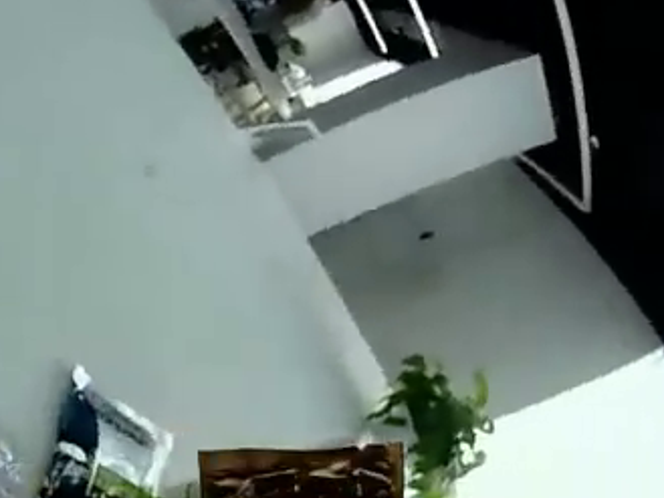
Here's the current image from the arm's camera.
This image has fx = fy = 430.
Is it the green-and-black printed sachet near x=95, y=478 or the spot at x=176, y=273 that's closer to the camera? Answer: the green-and-black printed sachet near x=95, y=478
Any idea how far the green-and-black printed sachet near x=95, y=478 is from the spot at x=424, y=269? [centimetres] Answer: approx. 337.8 centimetres
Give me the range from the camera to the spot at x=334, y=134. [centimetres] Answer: approx. 290.1 centimetres
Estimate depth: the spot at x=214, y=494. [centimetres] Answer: approx. 10.3 centimetres
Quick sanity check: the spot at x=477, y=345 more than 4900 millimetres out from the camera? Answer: no
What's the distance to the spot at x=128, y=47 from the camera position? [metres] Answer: approx. 0.648 metres
